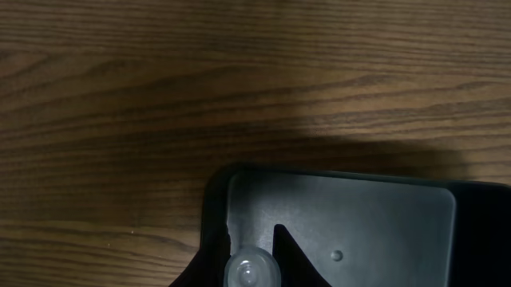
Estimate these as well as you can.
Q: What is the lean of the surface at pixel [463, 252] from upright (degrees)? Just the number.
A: 7
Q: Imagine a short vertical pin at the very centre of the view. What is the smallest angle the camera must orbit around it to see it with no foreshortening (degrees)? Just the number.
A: 89
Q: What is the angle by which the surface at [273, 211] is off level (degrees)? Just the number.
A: 3
